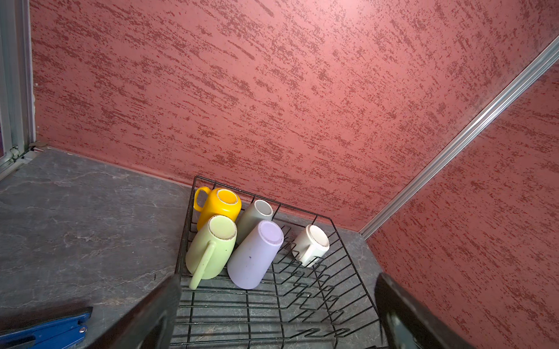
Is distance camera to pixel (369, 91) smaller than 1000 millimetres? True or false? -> true
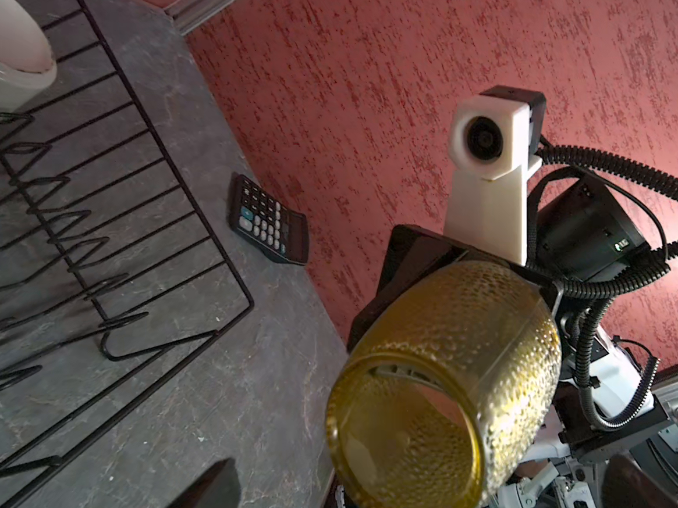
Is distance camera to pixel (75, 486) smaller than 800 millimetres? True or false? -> true
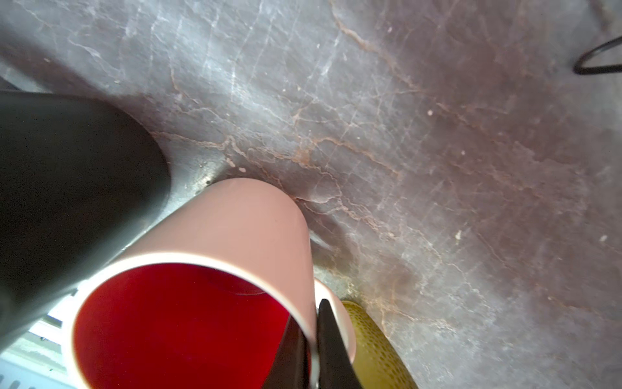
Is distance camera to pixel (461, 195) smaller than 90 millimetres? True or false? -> false
